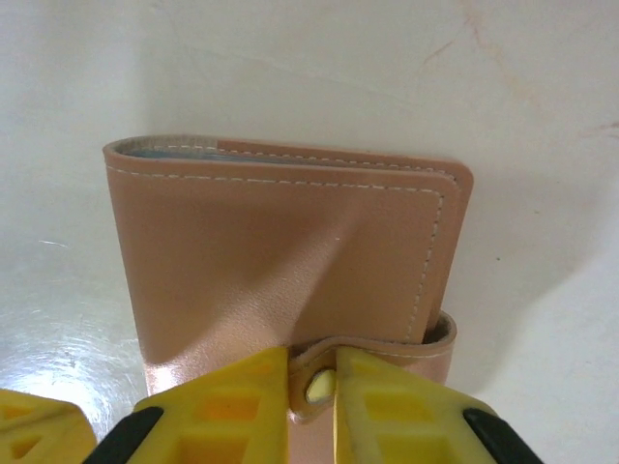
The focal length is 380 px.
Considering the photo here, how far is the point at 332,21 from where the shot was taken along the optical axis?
7.5 centimetres

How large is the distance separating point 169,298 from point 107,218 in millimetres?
31

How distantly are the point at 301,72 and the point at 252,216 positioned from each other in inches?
1.26

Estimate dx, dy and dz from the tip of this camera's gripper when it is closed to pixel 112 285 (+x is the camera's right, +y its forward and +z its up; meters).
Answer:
(-0.058, 0.016, 0.018)

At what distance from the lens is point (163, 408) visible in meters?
0.063

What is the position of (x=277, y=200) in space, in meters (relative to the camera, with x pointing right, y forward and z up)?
(-0.006, 0.075, 0.006)

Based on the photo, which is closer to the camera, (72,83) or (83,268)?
(72,83)

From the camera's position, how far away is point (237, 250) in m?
0.080

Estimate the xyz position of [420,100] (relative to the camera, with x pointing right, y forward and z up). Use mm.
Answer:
(24, 80, 28)

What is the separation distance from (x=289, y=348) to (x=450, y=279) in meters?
0.045

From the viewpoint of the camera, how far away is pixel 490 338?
4.16 inches

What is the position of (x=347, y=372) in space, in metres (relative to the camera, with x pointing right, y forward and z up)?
(0.008, 0.077, -0.028)

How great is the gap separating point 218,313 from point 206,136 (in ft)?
0.134

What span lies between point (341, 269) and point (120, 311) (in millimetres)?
74

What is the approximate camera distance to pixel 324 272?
8.1 centimetres

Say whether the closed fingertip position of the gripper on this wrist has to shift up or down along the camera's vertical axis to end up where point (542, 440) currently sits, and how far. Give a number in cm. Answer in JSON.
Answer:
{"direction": "down", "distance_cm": 3.4}

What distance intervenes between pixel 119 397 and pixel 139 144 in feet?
0.311

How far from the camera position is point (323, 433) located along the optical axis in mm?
99

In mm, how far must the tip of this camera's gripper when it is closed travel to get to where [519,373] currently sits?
64

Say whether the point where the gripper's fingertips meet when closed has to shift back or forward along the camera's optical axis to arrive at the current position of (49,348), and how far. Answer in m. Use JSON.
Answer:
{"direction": "forward", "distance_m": 0.030}

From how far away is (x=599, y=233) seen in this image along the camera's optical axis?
8.9 centimetres

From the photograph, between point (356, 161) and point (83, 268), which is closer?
point (356, 161)

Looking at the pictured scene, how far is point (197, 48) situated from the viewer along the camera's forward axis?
0.261 ft

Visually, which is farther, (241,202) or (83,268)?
(83,268)

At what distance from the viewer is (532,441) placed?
0.122 meters
